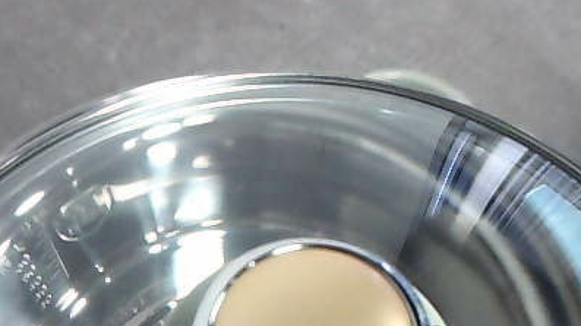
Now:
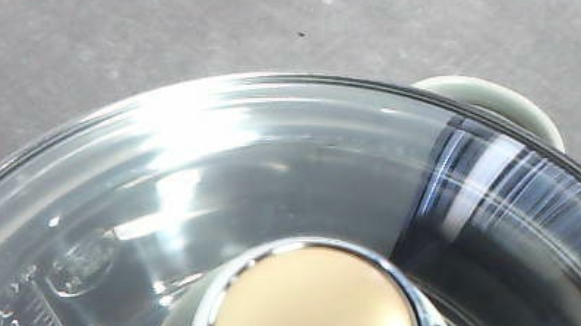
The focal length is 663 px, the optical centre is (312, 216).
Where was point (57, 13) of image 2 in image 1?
[62, 0]
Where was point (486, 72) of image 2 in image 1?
[445, 68]
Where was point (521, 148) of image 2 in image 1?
moved
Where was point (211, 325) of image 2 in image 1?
moved
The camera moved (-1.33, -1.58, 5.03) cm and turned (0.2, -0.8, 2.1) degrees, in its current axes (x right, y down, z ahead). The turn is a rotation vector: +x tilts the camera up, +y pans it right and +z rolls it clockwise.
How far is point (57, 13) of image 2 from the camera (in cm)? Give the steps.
In image 1: (62, 0)
Lens distortion: small
With the camera's turn undone = (62, 0) rotated by (-0.2, 0.8, -2.1) degrees = (65, 13)
Parallax in x = 65 - 57 = 8 px, too small to triangulate
Depth by eye: about 43.5 cm
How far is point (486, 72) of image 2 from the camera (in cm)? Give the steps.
In image 1: (445, 68)
Lens distortion: small
With the camera's turn undone = (445, 68) rotated by (-0.2, 0.8, -2.1) degrees = (449, 65)
Parallax in x = 449 - 486 = -37 px
Pixels from centre = 449 - 312 = 137 px
Depth = (focal length * move right - pixels from centre * move ahead) / parallax = (663 * (-1.33) - 137 * 5.03) / (-37) = (-881.79 - 689.11) / (-37) = -1570.9 / (-37) = 42.5 cm
